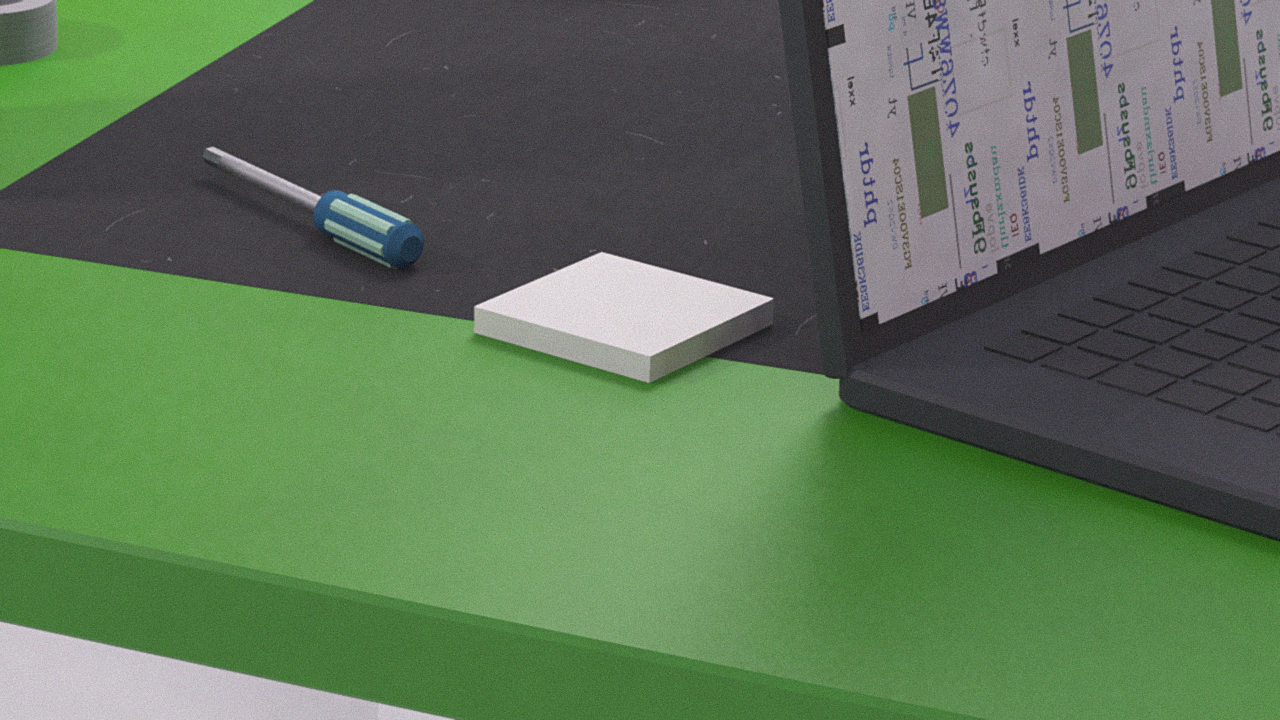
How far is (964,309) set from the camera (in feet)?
3.772

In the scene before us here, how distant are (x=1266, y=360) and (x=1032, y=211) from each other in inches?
3.59

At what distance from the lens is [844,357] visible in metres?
1.106

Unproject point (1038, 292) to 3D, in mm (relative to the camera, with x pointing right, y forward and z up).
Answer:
(118, 1172, 20)

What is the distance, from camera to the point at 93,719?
2.342 metres

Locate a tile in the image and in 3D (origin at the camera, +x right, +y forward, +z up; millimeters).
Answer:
(624, 316), at (-4, 1152, 13)

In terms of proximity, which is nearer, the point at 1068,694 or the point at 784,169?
the point at 1068,694

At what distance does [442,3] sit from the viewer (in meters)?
1.486

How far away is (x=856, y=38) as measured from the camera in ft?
3.616

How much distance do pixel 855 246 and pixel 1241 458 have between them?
12.6cm

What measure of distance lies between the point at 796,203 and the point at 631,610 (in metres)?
0.324

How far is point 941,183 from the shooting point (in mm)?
1137

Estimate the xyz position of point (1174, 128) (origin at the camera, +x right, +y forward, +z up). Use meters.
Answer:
(0.166, 1.231, 0.072)

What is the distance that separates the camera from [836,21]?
43.09 inches

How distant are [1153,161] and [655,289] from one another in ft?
0.545

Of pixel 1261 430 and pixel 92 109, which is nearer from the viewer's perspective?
pixel 1261 430

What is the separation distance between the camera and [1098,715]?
36.72 inches

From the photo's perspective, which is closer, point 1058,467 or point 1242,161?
point 1058,467
